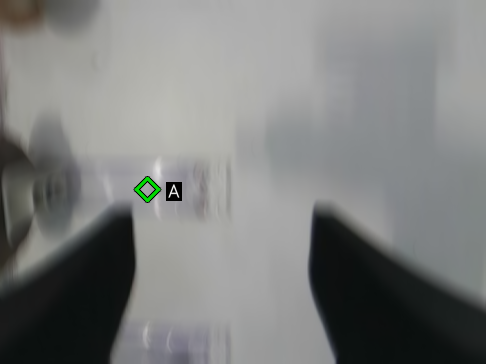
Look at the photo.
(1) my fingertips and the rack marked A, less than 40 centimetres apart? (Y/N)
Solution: Y.
